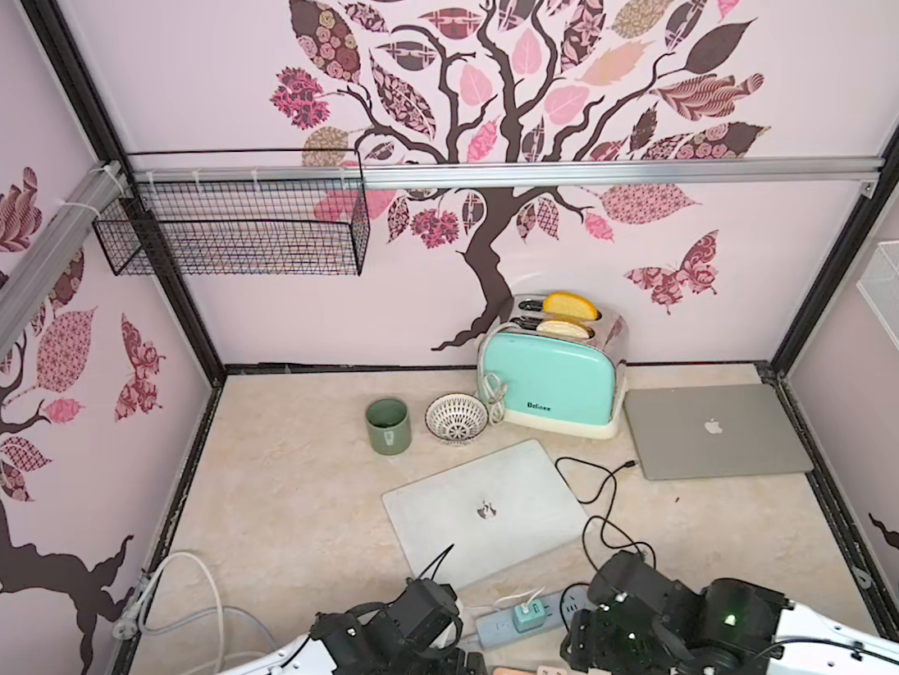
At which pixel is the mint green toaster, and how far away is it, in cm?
(560, 373), 102.2 cm
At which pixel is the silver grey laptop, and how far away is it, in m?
(677, 433), 1.115 m
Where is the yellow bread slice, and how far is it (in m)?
(556, 305), 1.072 m
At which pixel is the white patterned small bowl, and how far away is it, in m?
(455, 418), 1.132 m
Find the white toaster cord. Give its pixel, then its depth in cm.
(495, 393), 104.5 cm
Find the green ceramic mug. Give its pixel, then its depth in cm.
(389, 420), 107.7 cm
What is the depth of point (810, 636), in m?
0.50
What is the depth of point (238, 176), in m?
0.92
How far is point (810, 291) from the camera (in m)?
1.13
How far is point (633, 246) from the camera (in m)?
1.07
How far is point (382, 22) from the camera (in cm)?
79.7
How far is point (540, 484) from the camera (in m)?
1.05
